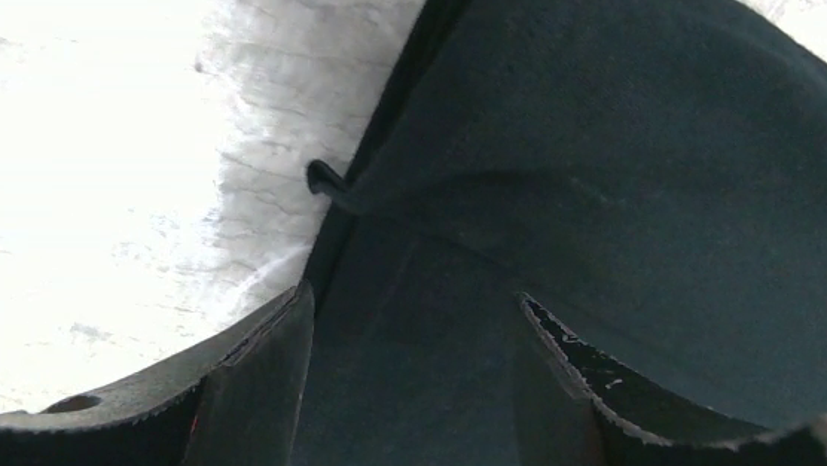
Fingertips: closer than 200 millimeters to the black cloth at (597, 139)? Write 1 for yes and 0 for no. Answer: 1
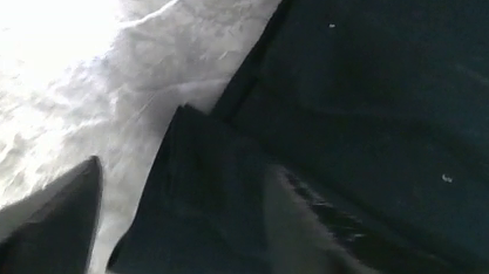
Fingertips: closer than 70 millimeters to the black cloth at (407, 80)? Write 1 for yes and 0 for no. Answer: 0
